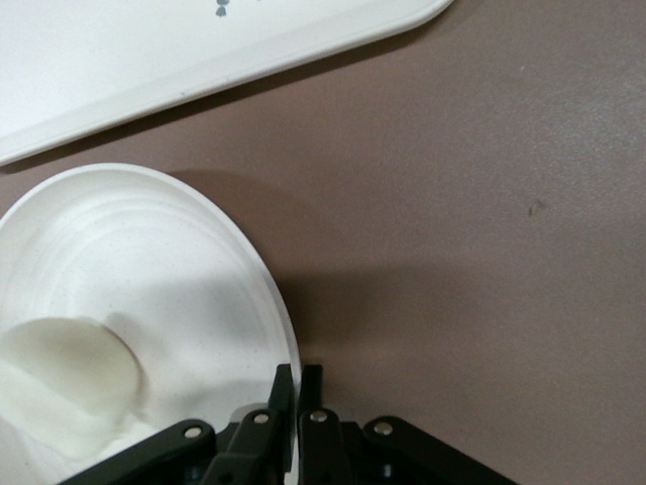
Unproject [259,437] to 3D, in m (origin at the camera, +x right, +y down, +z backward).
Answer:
(-0.018, 0.054, -0.108)

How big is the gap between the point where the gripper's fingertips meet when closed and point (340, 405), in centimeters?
1.9

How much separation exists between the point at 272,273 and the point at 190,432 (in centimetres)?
7.6

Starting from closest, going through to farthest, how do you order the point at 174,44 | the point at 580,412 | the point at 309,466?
the point at 309,466, the point at 580,412, the point at 174,44

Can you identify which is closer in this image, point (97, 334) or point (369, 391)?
point (369, 391)

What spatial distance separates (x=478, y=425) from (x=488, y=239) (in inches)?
2.83

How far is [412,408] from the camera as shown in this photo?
157mm

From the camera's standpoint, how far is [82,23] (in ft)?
0.636

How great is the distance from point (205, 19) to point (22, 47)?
0.374ft

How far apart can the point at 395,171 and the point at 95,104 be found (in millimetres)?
152

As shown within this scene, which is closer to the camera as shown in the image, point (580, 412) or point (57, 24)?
point (580, 412)

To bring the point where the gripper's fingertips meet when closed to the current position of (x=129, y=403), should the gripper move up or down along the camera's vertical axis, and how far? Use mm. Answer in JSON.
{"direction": "down", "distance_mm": 24}

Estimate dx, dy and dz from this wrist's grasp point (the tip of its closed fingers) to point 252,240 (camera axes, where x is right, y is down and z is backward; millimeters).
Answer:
(-21, -61, -10)

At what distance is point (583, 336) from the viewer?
0.138m

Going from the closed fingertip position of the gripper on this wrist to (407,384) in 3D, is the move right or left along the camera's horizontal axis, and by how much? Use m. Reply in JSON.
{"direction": "right", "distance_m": 0.044}

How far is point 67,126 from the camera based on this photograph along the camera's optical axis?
19.7 cm

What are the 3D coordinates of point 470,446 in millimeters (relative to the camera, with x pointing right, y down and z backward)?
(57, 79, -151)

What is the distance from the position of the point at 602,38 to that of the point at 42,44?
255mm

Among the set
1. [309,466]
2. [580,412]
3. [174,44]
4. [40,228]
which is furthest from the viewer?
[40,228]

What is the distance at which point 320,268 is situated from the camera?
6.52 inches

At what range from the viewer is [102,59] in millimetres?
191

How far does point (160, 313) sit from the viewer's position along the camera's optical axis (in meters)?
0.198

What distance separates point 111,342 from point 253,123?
0.136 m

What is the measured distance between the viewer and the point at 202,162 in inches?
7.06

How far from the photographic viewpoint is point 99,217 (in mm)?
196

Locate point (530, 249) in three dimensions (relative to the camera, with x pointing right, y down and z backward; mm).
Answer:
(75, 2, -142)
